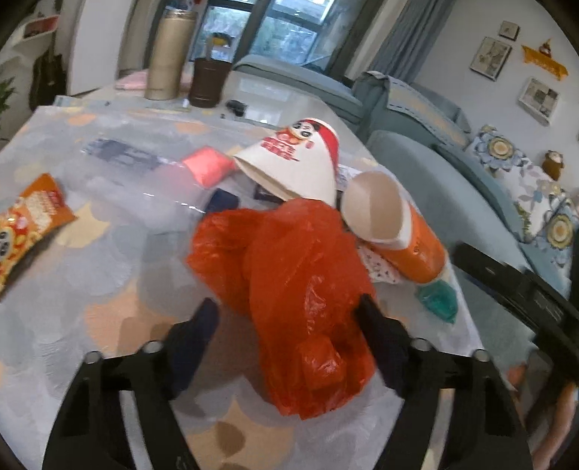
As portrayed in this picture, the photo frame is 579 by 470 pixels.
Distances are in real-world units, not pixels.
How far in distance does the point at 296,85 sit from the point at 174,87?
79.1cm

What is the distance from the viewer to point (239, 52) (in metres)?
1.584

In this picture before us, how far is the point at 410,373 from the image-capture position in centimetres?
5.9

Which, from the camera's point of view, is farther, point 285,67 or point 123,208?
point 285,67

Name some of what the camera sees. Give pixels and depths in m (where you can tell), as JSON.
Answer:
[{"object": "orange paper cup", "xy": [393, 226], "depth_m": 0.134}, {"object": "pink packet", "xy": [209, 166], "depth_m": 0.192}, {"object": "orange snack packet", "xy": [22, 226]}, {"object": "crumpled red plastic bag", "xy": [288, 277], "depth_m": 0.090}, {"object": "thermos", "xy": [168, 57]}, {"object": "white-and-red paper cup", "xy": [298, 158], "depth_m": 0.171}]

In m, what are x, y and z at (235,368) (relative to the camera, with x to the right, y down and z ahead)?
(-0.029, 0.073, 0.109)

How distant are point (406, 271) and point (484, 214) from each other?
67.8 centimetres

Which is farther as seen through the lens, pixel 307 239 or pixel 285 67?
pixel 285 67

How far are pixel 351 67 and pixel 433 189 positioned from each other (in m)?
1.828

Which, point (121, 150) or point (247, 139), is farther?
point (247, 139)

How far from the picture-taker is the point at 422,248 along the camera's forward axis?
15.4 centimetres

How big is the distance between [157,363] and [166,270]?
84 millimetres

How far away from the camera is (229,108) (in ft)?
1.231

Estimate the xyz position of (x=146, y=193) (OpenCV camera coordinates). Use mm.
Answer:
(-89, -26, 123)

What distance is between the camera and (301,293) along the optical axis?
88 mm

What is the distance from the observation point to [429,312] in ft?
0.646

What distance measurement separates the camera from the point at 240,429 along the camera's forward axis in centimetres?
8.5

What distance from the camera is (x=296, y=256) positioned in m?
0.094
